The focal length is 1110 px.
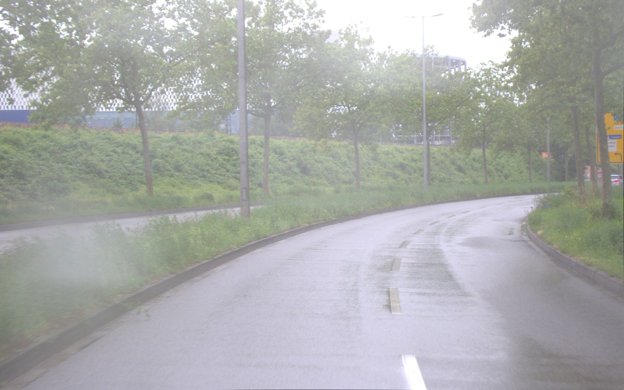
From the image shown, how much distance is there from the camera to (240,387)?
26.9 feet

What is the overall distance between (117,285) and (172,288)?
187cm

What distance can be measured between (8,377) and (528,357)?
454 centimetres

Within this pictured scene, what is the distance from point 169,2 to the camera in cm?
4931

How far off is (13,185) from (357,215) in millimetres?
37050

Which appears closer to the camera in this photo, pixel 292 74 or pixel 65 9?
pixel 65 9

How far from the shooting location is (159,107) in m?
47.5

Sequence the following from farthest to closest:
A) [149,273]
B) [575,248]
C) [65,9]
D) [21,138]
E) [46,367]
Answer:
[21,138] → [65,9] → [575,248] → [149,273] → [46,367]

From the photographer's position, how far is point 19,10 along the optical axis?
29078mm

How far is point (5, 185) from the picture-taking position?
69.1m

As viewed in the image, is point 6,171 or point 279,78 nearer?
point 279,78

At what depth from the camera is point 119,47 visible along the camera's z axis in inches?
1766

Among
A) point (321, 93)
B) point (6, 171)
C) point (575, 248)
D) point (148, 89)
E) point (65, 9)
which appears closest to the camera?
point (575, 248)

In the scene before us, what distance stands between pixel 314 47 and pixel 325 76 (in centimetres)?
262

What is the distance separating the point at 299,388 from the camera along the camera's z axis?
27.0 feet

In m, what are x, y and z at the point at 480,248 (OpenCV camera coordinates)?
(3.81, 1.27, 24.89)

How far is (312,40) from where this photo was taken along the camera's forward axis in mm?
61044

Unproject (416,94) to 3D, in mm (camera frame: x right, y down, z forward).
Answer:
(7103, -6363, 73985)

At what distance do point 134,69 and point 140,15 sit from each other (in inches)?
112

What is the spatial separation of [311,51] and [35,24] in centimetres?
3385

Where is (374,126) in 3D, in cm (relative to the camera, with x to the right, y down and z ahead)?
(449, -444, 7753)

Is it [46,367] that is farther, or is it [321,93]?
[321,93]

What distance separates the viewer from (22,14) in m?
29.2
